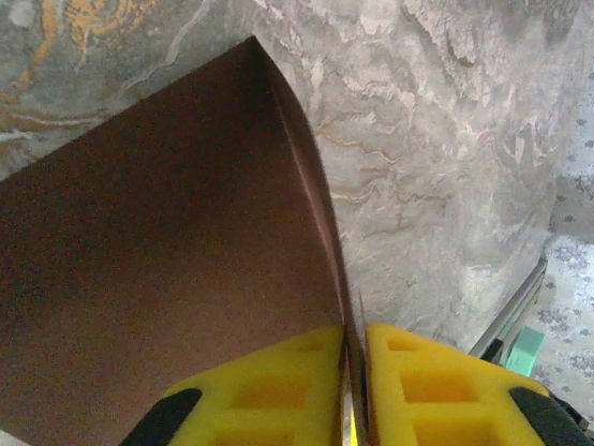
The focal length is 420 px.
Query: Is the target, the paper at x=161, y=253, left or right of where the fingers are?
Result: left
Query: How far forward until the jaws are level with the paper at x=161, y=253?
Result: 1.7cm
